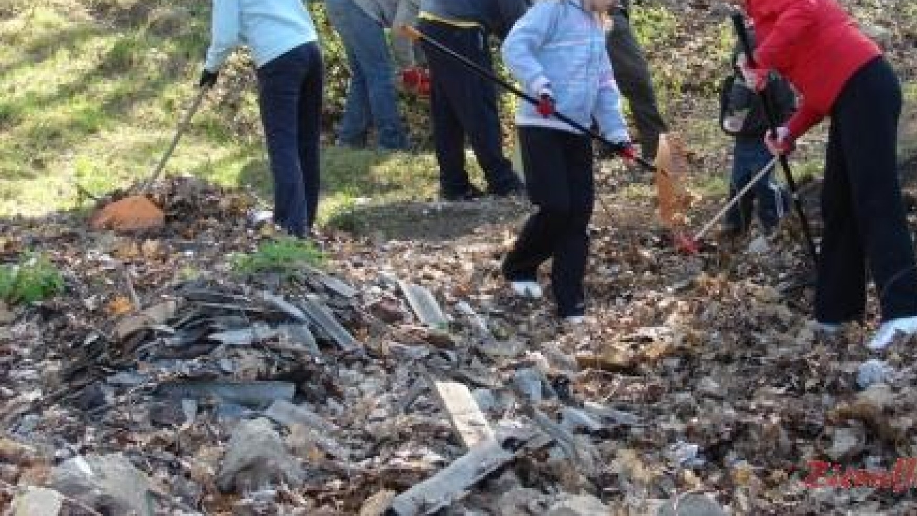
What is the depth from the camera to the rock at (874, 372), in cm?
655.9
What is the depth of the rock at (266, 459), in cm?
526.6
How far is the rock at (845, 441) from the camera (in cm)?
579.7
